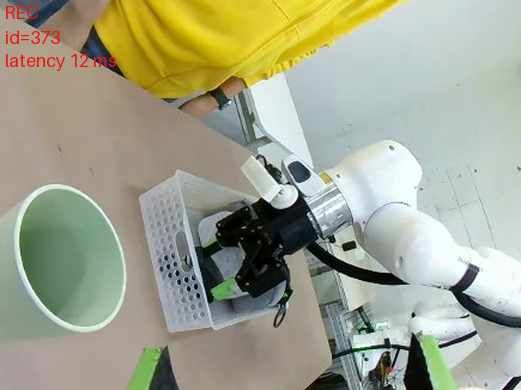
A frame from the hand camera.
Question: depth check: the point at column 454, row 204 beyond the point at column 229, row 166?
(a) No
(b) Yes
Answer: (b) Yes

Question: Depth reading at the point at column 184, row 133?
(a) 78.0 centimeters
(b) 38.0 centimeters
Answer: (a) 78.0 centimeters

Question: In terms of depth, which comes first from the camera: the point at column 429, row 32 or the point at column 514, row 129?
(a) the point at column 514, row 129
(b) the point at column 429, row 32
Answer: (b) the point at column 429, row 32

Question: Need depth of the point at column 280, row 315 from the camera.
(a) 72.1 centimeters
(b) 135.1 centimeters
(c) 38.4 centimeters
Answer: (a) 72.1 centimeters

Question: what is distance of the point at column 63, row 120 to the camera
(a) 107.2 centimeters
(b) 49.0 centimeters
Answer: (b) 49.0 centimeters

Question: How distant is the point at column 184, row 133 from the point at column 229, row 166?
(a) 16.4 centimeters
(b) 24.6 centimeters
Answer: (a) 16.4 centimeters

